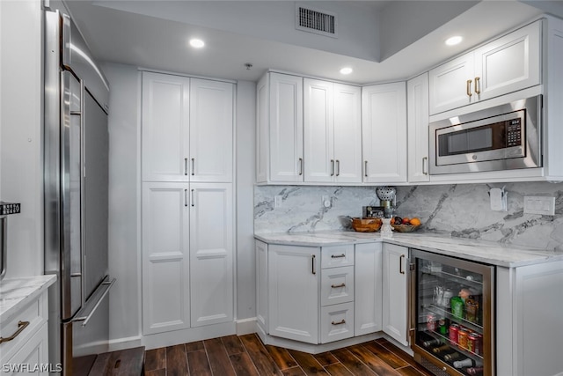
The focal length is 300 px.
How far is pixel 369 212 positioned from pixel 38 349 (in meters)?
2.81

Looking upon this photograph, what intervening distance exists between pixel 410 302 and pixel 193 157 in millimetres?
2144

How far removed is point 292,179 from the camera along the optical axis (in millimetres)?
2707

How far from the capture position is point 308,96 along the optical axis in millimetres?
2779

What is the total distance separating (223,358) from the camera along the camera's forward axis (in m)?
2.39

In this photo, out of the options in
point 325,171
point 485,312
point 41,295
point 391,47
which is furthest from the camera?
point 325,171

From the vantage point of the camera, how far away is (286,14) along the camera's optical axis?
2.20 metres

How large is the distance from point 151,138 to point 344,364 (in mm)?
2374

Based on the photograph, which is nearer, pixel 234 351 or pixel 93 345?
pixel 93 345

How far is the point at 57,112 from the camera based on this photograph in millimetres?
1369

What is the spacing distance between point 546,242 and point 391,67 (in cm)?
173

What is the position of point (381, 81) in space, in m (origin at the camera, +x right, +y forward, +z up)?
(0.96, 2.94, 1.03)

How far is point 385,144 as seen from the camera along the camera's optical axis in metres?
2.92

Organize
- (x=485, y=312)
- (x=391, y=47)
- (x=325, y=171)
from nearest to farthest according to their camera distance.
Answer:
(x=485, y=312) → (x=391, y=47) → (x=325, y=171)

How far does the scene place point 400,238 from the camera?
8.45 ft

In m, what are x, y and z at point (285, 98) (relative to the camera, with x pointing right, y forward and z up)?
(0.04, 2.70, 0.79)

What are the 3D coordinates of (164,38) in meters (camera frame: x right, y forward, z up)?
(-0.81, 2.10, 1.03)

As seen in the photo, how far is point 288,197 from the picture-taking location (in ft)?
10.0

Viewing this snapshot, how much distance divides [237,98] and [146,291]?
188 cm

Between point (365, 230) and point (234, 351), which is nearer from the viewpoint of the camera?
point (234, 351)

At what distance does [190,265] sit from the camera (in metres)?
2.68

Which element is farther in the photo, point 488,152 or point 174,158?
point 174,158

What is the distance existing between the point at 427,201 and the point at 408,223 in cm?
31
